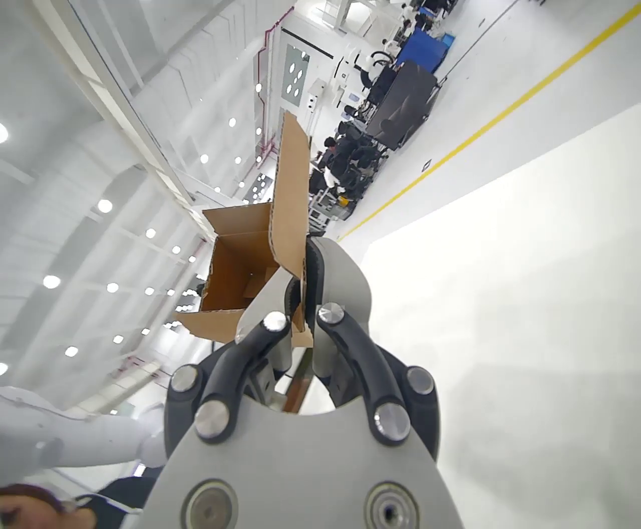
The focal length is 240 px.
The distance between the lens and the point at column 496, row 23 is 2136 mm.
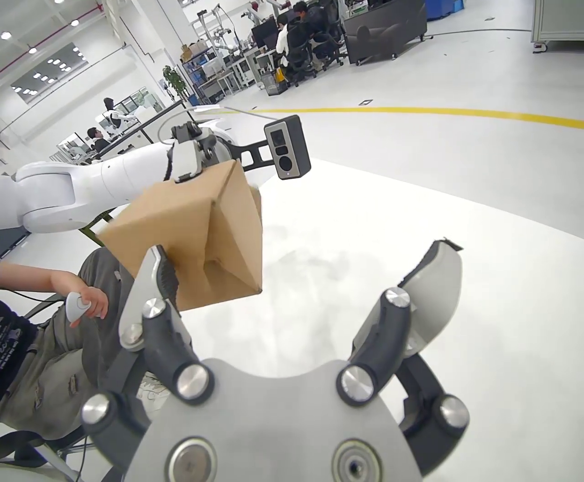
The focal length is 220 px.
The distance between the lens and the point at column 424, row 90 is 1810 mm.
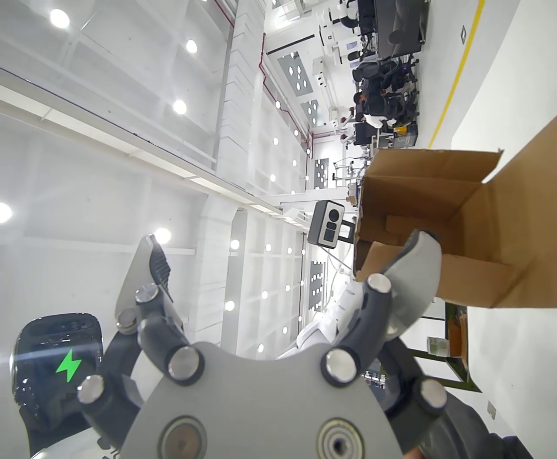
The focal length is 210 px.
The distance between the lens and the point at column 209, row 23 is 4233 mm.
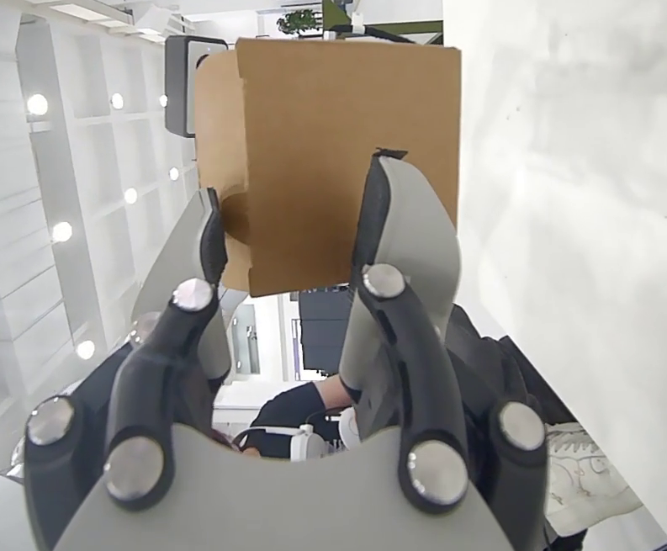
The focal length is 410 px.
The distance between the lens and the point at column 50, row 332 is 3954 mm.
